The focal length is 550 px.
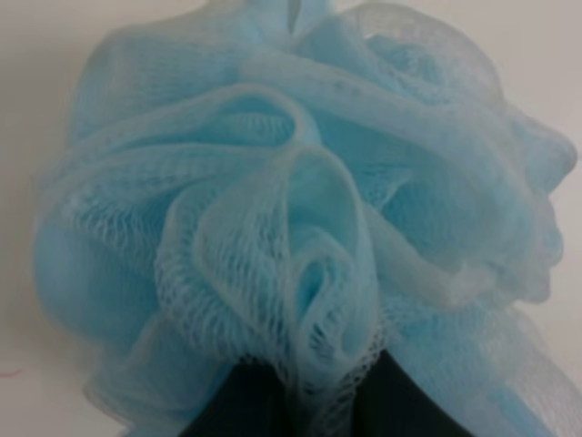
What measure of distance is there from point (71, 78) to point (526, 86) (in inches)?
6.81

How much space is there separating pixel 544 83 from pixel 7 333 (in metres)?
0.23

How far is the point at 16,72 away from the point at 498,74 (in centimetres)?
18.1

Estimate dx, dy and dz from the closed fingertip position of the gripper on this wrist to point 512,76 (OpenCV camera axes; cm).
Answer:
(8.1, -8.4, 9.7)

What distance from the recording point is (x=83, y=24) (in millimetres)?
203

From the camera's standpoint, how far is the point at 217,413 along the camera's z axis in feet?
0.26

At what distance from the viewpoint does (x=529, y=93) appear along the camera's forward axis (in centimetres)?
21.9

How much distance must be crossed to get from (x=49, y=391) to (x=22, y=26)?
0.466 feet

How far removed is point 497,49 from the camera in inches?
8.47

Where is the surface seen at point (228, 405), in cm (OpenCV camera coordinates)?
(-0.9, 2.7, 8.0)

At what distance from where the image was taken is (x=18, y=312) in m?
0.22

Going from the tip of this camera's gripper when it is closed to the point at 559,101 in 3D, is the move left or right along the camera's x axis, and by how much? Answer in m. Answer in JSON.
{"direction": "right", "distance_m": 0.101}

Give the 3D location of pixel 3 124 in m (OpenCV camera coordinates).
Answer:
(-0.108, -0.035, 0.208)

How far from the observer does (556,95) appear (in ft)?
0.72

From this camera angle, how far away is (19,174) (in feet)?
0.70

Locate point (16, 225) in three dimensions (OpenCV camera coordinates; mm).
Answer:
(-107, 2, 216)

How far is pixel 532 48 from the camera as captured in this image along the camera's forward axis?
21.5 centimetres

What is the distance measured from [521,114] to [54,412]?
0.22 metres

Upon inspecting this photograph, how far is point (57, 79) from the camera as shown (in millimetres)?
206

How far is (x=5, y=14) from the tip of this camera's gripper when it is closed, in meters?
0.17
